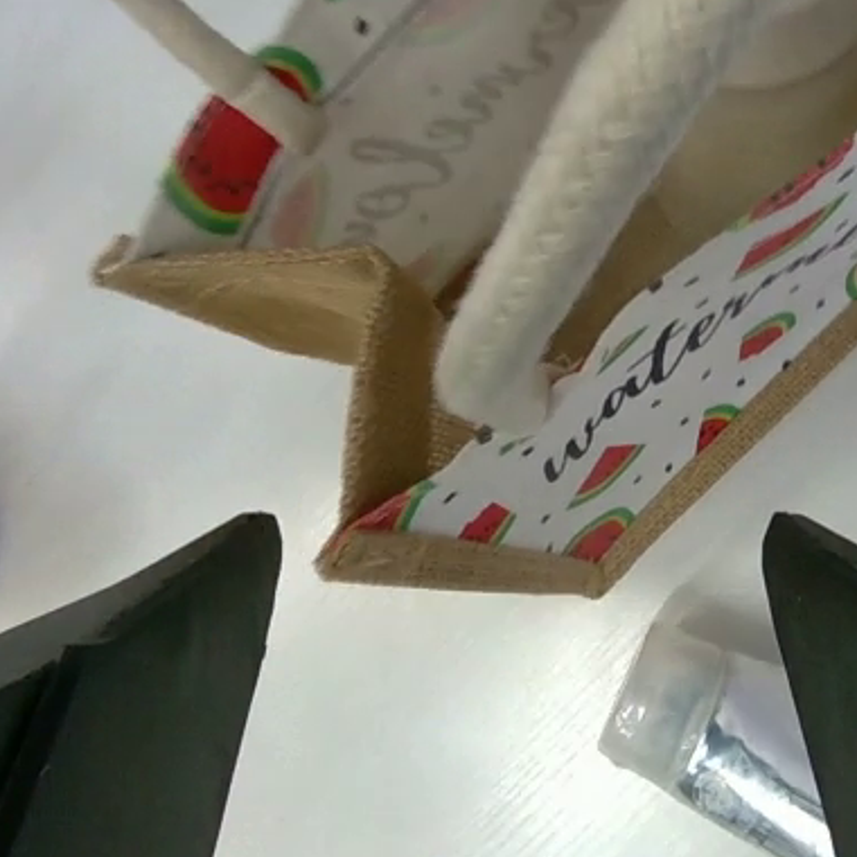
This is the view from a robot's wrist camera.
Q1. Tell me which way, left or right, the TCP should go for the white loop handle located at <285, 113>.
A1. Hmm, left.

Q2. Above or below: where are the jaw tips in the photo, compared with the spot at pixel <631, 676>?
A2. The jaw tips appear above the spot at pixel <631, 676> in the photo.

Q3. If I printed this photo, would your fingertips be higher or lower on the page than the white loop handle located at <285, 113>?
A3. The fingertips are lower in the photo.

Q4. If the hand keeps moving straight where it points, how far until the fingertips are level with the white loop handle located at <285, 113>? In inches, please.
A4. The white loop handle located at <285, 113>: 4 inches.

